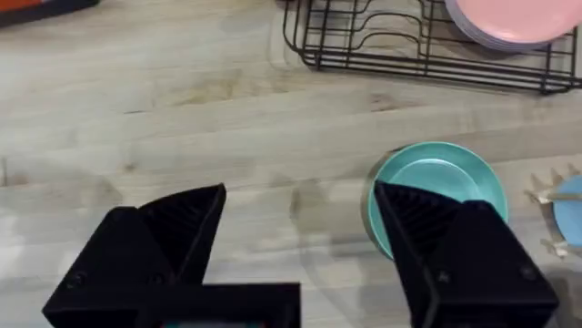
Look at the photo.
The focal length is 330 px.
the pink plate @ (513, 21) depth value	42.5 centimetres
